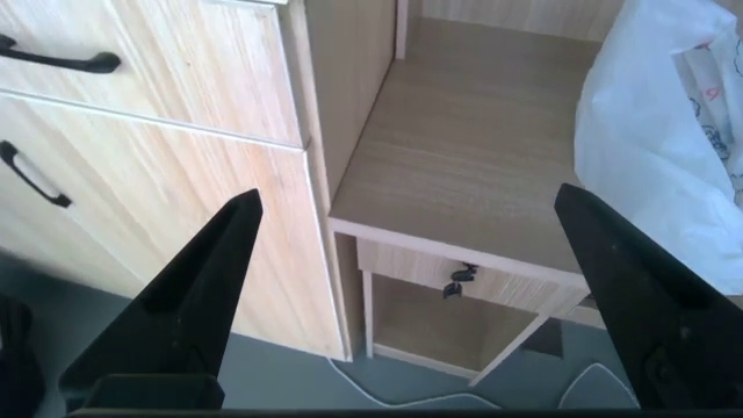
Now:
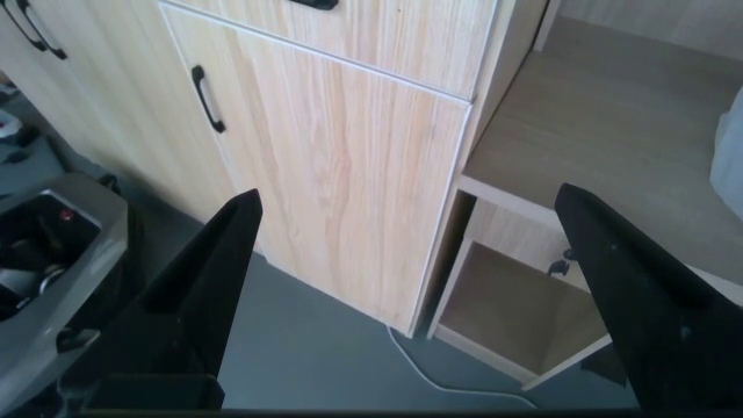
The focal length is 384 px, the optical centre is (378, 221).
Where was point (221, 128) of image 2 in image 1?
[65, 202]
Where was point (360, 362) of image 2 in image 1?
[303, 401]
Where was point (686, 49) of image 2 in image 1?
[542, 36]
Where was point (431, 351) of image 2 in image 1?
[374, 369]
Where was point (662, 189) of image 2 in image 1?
[532, 192]
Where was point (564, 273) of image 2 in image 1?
[459, 293]
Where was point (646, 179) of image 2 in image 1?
[516, 183]
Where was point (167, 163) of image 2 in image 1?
[31, 239]
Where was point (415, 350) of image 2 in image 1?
[358, 373]
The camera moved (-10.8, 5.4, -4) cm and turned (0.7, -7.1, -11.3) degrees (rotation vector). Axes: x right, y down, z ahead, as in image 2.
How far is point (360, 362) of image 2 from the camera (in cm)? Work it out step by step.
Match in image 1: (303, 401)
Lens distortion: small
Corrected for the turn = (303, 401) rotated by (-0.7, 7.1, 11.3) degrees = (317, 389)
Disparity in x = 317 - 360 = -43 px
Pixels from centre = 317 - 378 = -61 px
Depth = (focal length · move right - pixels from centre · move ahead) / disparity = (384 · (-10.8) - (-61) · (-4)) / (-43) = (-4147.2 - 244) / (-43) = -4391.2 / (-43) = 102.1 cm
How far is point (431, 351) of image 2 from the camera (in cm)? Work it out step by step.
Match in image 1: (374, 369)
Lens distortion: small
Corrected for the turn = (374, 369) rotated by (-0.7, 7.1, 11.3) degrees = (392, 376)
Disparity in x = 392 - 431 = -39 px
Pixels from centre = 392 - 378 = 14 px
Depth = (focal length · move right - pixels from centre · move ahead) / disparity = (384 · (-10.8) - 14 · (-4)) / (-39) = (-4147.2 - (-56)) / (-39) = -4091.2 / (-39) = 104.9 cm
